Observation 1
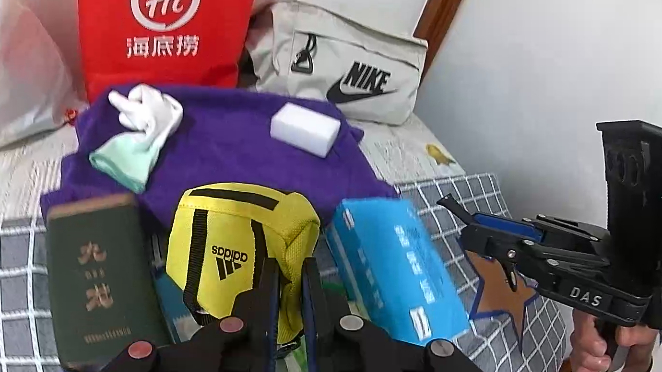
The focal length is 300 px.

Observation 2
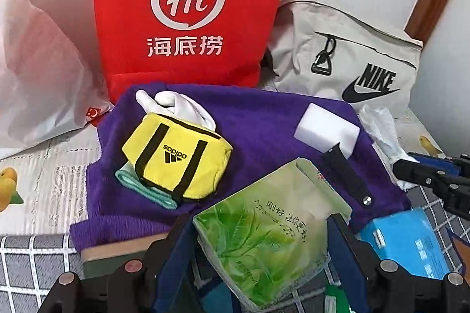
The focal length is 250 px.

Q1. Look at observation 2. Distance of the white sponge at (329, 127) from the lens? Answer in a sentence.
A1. It's 318 millimeters away.

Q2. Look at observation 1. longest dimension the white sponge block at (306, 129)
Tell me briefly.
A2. around 86 millimeters

